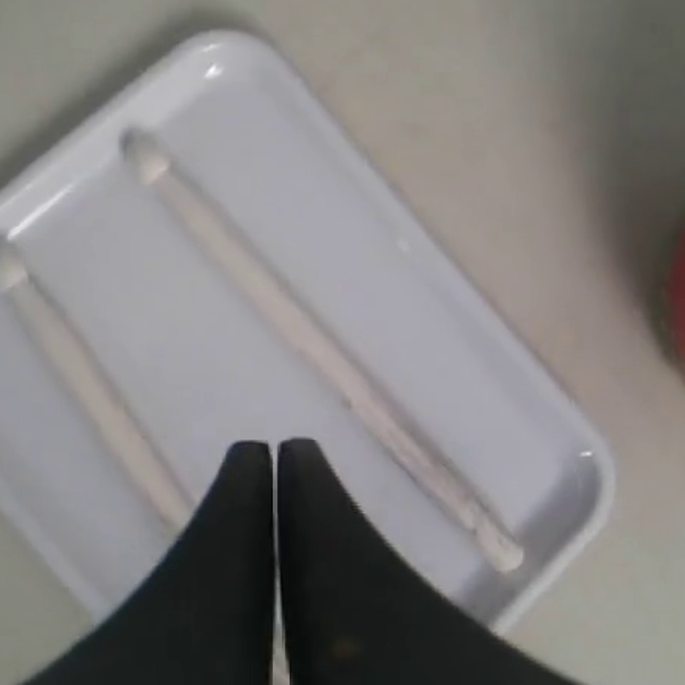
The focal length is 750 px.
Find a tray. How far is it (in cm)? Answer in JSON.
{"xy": [206, 348], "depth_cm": 31.2}
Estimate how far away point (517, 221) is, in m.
0.331
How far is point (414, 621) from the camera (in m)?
0.070
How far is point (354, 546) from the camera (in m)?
0.084
